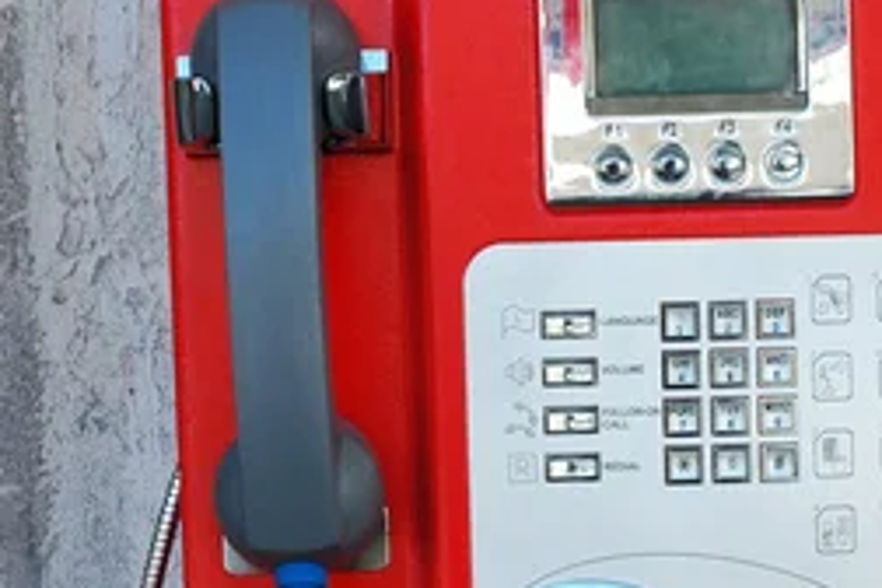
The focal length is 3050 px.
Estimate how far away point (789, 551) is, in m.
1.112
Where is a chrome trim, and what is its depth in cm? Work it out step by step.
Location: (701, 113)
Opposite edges: (544, 57), (848, 57)
Span in pixels = 848 − 544 = 304 px
True span ≈ 11.0 cm
Depth = focal length × true span ÷ span in pixels = 3050 × 11.0 ÷ 304 = 110.4 cm
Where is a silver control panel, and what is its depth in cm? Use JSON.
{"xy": [705, 516], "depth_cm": 110.8}
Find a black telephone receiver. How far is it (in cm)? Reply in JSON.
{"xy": [274, 271], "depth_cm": 108.7}
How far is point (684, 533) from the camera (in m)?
1.109
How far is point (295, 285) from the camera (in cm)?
108.7
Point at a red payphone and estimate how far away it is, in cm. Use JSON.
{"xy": [603, 554], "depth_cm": 111.0}
